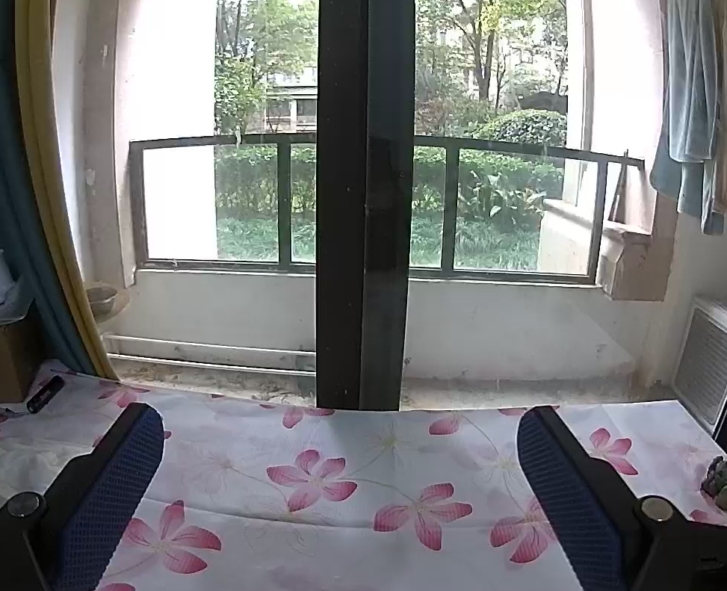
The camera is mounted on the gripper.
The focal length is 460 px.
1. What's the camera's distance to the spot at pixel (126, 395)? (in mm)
That's 613 mm.
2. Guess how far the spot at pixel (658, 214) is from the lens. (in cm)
I'd estimate 176 cm.
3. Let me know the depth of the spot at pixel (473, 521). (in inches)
The depth is 16 in.
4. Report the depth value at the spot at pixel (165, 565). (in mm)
Looks like 344 mm.
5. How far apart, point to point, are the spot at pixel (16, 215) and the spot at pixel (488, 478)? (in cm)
Just about 70 cm.
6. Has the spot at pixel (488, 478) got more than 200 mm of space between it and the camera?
Yes
